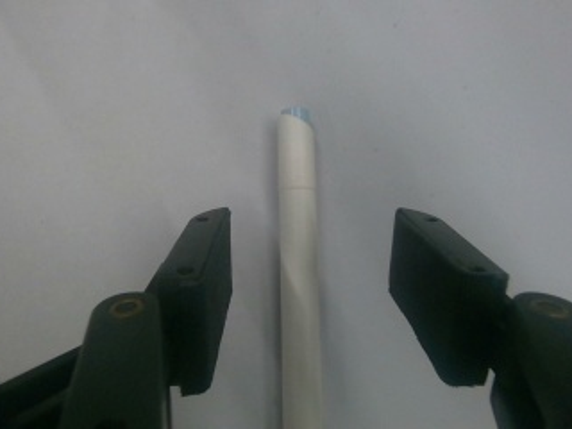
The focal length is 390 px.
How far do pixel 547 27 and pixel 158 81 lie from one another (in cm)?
16.4

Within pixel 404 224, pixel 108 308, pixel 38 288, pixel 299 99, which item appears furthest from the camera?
pixel 299 99

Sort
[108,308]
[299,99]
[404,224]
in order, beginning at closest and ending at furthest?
[108,308], [404,224], [299,99]

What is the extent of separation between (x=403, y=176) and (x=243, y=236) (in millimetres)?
64

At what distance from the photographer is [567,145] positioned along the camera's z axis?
0.165 meters

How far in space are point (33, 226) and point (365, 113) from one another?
0.121m

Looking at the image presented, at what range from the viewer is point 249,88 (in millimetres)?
139

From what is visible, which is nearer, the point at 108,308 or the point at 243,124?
the point at 108,308

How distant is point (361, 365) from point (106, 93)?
0.129 meters

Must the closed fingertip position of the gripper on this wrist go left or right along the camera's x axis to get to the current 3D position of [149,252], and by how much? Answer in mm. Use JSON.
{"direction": "left", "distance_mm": 49}

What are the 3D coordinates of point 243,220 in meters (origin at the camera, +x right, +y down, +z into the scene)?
(-0.015, 0.002, 0.133)

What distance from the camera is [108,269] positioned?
0.123 metres

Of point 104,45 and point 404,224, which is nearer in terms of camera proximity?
point 404,224

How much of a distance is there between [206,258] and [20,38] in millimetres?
111

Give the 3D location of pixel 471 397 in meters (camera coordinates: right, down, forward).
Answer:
(0.066, 0.065, 0.140)

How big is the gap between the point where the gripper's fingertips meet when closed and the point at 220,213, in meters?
0.027

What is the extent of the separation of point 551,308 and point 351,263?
0.244ft

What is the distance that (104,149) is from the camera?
0.127 m

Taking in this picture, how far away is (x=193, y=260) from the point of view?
0.243 ft

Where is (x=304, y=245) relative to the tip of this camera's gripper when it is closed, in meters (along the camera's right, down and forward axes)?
(0.002, 0.002, 0.014)

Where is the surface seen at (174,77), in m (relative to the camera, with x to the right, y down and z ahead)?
(-0.039, -0.048, 0.134)

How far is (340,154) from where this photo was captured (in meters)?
0.144

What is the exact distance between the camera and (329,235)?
5.48 inches

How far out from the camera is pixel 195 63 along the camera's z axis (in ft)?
0.447

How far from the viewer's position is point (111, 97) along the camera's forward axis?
0.423 feet

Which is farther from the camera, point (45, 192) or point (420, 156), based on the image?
point (420, 156)

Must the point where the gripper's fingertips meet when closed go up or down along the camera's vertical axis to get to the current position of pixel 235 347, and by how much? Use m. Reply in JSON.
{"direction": "down", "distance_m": 0.036}
